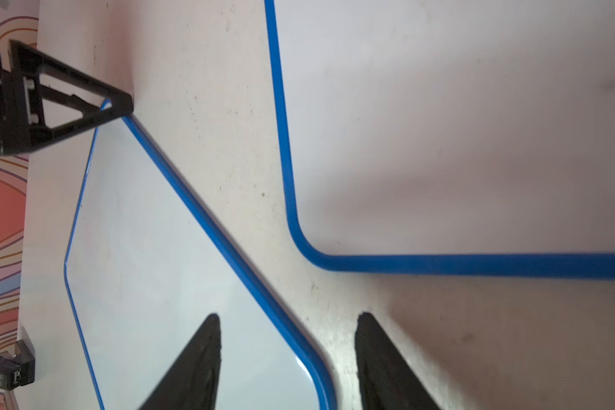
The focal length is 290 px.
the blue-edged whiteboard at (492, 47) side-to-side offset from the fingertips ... Right: 2.4 in
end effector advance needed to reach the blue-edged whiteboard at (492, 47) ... 1.3 in
